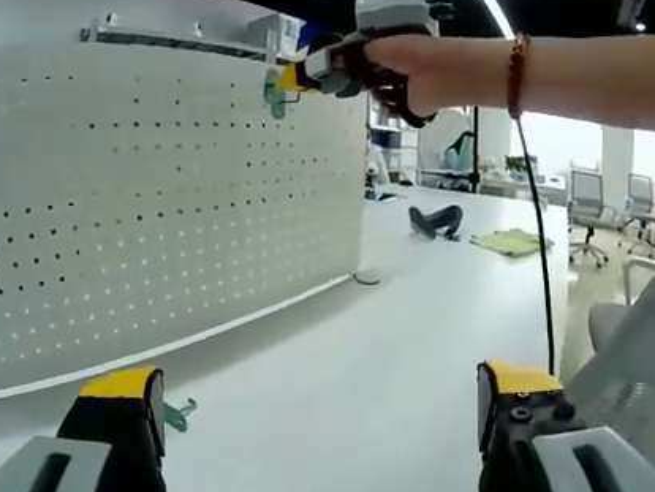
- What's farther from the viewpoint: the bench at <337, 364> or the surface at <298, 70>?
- the bench at <337, 364>
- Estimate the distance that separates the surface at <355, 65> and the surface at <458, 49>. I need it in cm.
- about 10.1 centimetres
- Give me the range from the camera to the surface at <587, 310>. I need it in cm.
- about 188.6 centimetres
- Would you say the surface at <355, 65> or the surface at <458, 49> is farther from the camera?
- the surface at <355, 65>
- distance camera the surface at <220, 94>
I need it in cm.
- about 36.7 centimetres
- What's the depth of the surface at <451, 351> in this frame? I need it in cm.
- about 41.7 centimetres
